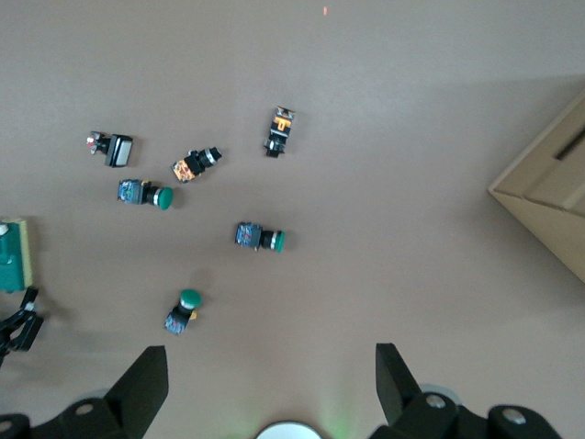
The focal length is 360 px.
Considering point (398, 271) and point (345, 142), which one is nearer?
point (345, 142)

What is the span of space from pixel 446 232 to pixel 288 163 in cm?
29.5

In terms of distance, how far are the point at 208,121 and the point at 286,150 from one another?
0.431ft

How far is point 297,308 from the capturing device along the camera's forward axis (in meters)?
0.640

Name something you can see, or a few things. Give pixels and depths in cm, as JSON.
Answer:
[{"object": "load switch", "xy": [9, 255], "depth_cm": 57.8}]

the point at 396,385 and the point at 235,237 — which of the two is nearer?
the point at 396,385

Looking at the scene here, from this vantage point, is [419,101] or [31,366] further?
[31,366]

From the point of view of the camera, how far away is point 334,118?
1.844 feet

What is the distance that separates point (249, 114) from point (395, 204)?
28.0 centimetres

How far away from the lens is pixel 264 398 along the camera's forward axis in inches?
27.02

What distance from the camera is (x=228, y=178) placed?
0.585 metres

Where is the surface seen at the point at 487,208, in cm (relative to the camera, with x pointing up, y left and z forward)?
(1.8, -32.9, 59.5)

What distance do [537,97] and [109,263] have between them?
759 millimetres

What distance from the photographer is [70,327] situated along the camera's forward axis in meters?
0.652

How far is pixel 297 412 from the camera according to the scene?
0.694 meters

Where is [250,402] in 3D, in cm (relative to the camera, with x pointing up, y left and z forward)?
(-35.8, 8.2, 68.9)

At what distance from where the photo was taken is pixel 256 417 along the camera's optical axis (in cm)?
69.7

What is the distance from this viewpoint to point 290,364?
668 millimetres
